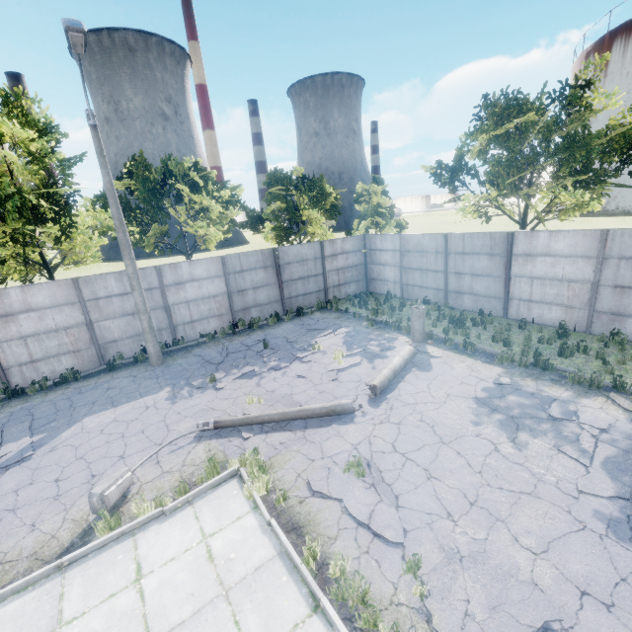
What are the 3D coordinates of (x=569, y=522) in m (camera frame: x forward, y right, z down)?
(5.06, 4.05, 3.31)

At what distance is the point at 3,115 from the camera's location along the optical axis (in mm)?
12000

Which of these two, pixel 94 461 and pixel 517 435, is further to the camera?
pixel 94 461

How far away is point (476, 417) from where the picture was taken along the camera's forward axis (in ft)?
25.4

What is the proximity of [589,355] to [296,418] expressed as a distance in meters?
9.47

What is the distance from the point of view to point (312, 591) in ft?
14.5

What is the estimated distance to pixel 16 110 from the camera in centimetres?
1219

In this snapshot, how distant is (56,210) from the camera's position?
39.1 ft

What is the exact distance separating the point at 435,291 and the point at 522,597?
13876 mm

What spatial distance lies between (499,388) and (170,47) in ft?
300

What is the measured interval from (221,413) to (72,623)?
16.0 feet

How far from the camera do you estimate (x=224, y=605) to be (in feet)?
14.5

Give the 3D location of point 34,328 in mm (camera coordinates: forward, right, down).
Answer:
(11594, -10344, 453)

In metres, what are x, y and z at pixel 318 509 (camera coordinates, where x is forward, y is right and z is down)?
(5.73, 0.04, 3.50)

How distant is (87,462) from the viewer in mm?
7535

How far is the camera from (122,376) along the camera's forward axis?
12.0m

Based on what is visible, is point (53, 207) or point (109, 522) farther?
point (53, 207)

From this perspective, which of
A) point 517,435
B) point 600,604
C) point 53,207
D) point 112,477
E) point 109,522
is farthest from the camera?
point 53,207

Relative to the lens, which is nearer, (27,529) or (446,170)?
(27,529)

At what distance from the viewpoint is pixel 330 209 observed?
21250 millimetres

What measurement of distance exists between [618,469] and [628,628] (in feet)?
9.71

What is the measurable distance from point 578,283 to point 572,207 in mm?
3369

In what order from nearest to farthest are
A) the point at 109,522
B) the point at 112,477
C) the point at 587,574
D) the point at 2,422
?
the point at 587,574 → the point at 109,522 → the point at 112,477 → the point at 2,422
